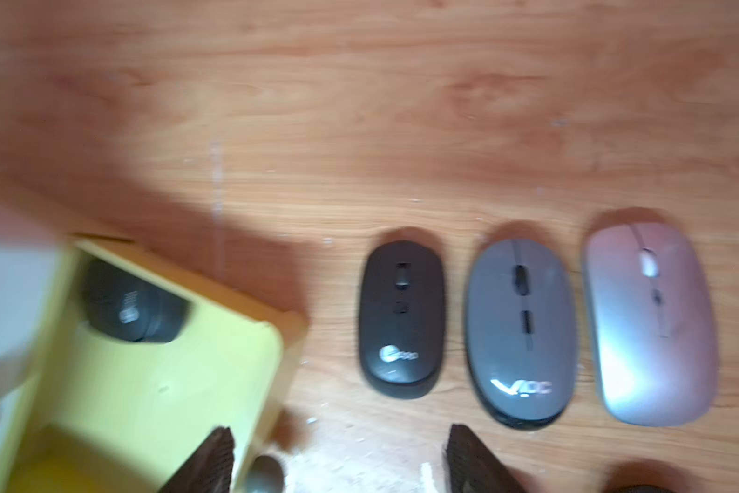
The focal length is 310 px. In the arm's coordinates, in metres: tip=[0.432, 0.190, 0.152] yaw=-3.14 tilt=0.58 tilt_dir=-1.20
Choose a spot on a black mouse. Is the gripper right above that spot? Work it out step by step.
Black mouse: at (403, 317)
Going straight down, the gripper lands at: (383, 368)
Error right in the image ~ 0.012 m
Error up in the image ~ 0.029 m
Image right, in the arm's axes = (cos(yaw), sin(yaw)) = (cos(-3.14), sin(-3.14)) = (-1.000, -0.002)
Image up, in the arm's axes = (-sin(yaw), cos(yaw)) = (0.002, -1.000)
Move = error right * image right + error up * image up = 0.012 * (-1.000, -0.002) + 0.029 * (0.002, -1.000) = (-0.012, -0.029) m
New position = tip + move = (0.432, 0.190) + (-0.012, -0.029) = (0.420, 0.161) m
Length of the move = sqrt((-0.012)**2 + (-0.029)**2) = 0.031 m
Lined up (within 0.02 m)? 0.031 >= 0.02, so no
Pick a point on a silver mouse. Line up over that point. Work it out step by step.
Silver mouse: at (652, 317)
Going straight down, the gripper lands at: (383, 368)
Error right in the image ~ 0.149 m
Error up in the image ~ 0.032 m
Image right, in the arm's axes = (cos(yaw), sin(yaw)) = (cos(-3.14), sin(-3.14)) = (-1.000, -0.002)
Image up, in the arm's axes = (-sin(yaw), cos(yaw)) = (0.002, -1.000)
Move = error right * image right + error up * image up = 0.149 * (-1.000, -0.002) + 0.032 * (0.002, -1.000) = (-0.149, -0.032) m
New position = tip + move = (0.432, 0.190) + (-0.149, -0.032) = (0.283, 0.158) m
Length of the move = sqrt((-0.149)**2 + (-0.032)**2) = 0.152 m
Already lined up (within 0.02 m)? 0.152 >= 0.02, so no
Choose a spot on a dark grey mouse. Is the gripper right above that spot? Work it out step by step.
Dark grey mouse: at (521, 332)
Going straight down, the gripper lands at: (383, 368)
Error right in the image ~ 0.081 m
Error up in the image ~ 0.023 m
Image right, in the arm's axes = (cos(yaw), sin(yaw)) = (cos(-3.14), sin(-3.14)) = (-1.000, -0.002)
Image up, in the arm's axes = (-sin(yaw), cos(yaw)) = (0.002, -1.000)
Move = error right * image right + error up * image up = 0.081 * (-1.000, -0.002) + 0.023 * (0.002, -1.000) = (-0.081, -0.023) m
New position = tip + move = (0.432, 0.190) + (-0.081, -0.023) = (0.351, 0.167) m
Length of the move = sqrt((-0.081)**2 + (-0.023)**2) = 0.084 m
Lined up (within 0.02 m)? 0.084 >= 0.02, so no
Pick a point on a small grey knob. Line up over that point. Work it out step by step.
Small grey knob: at (264, 479)
Going straight down, the gripper lands at: (383, 368)
Error right in the image ~ -0.080 m
Error up in the image ~ -0.074 m
Image right, in the arm's axes = (cos(yaw), sin(yaw)) = (cos(-3.14), sin(-3.14)) = (-1.000, -0.002)
Image up, in the arm's axes = (-sin(yaw), cos(yaw)) = (0.002, -1.000)
Move = error right * image right + error up * image up = -0.080 * (-1.000, -0.002) + (-0.074) * (0.002, -1.000) = (0.080, 0.074) m
New position = tip + move = (0.432, 0.190) + (0.080, 0.074) = (0.512, 0.264) m
Length of the move = sqrt(0.080**2 + 0.074**2) = 0.109 m
Already lined up (within 0.02 m)? 0.109 >= 0.02, so no
